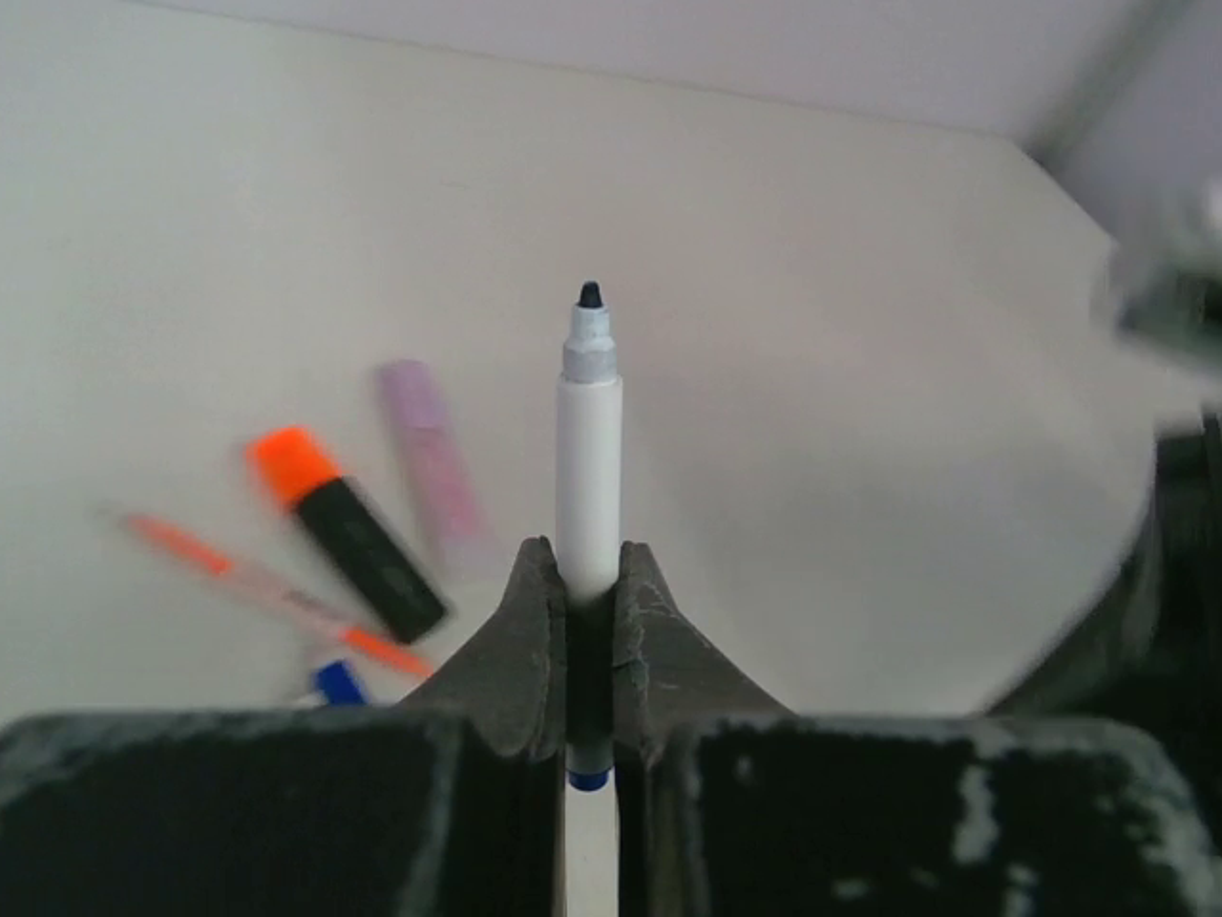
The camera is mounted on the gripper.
Planning a pinch grasp on the stubby black highlighter at (306, 478): how wide is it? I need it in cm.
2.3 cm.

Guess how far the thin orange-red pen at (245, 577) is from the lens. I need it in cm.
31.0 cm.

For my depth test, please say which of the stubby black highlighter at (306, 478) and the thin white pen at (587, 386) is the farther object.
The stubby black highlighter.

